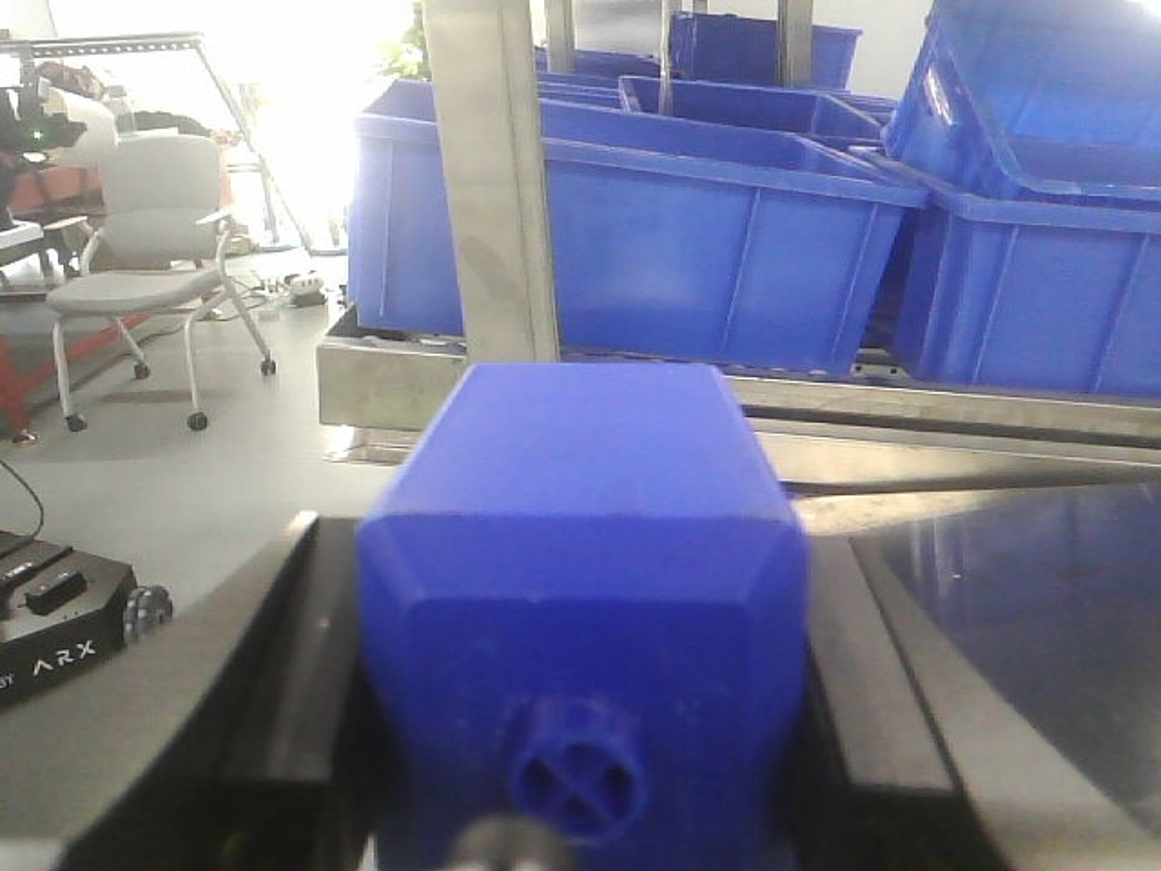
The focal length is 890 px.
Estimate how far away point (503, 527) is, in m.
0.080
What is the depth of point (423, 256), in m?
0.693
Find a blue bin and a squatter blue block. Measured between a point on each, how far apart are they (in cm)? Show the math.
Blue bin: at (712, 244), depth ≈ 73.2 cm
Squatter blue block: at (583, 557), depth ≈ 7.8 cm
Gap across the image ≈ 18.5 cm
Depth gap = 73.2 − 7.8 = 65.4 cm
Straight-line distance = √(gap across the image² + depth gap²) = √(18.5² + 65.4²) = 68.0 cm
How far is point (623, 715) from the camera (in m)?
0.079
